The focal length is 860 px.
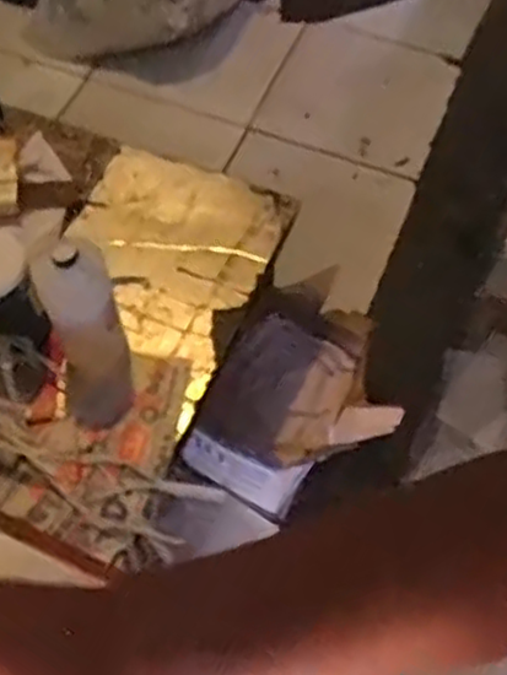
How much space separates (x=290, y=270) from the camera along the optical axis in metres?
1.875

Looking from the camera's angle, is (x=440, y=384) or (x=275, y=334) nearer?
(x=275, y=334)

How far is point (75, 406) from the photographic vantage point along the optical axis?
113.8 centimetres

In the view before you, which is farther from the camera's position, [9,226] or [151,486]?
[9,226]

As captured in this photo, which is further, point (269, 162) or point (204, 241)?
point (269, 162)

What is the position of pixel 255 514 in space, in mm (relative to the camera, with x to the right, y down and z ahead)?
(4, 301, 1469)

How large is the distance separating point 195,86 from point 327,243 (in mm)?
480

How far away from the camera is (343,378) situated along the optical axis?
149.9 centimetres

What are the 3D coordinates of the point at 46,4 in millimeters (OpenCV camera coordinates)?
(-491, -789, 1994)

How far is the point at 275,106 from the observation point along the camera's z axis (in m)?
1.960

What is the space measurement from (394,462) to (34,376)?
2.440 feet

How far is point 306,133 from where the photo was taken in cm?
194.8

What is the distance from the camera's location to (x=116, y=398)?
3.722ft

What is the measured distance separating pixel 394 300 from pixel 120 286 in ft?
2.484

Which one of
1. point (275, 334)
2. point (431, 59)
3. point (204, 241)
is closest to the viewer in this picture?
point (204, 241)

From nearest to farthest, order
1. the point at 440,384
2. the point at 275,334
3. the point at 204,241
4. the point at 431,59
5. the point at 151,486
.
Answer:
the point at 151,486 < the point at 204,241 < the point at 275,334 < the point at 440,384 < the point at 431,59

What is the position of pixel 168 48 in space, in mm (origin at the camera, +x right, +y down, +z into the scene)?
(-197, -673, 1963)

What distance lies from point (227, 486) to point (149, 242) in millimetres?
454

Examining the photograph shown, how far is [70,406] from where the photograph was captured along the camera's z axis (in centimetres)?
113.8

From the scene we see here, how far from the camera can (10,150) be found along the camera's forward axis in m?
1.283

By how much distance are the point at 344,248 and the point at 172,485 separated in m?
0.863

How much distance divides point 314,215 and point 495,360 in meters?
0.494

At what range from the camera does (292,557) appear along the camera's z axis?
41.0 cm
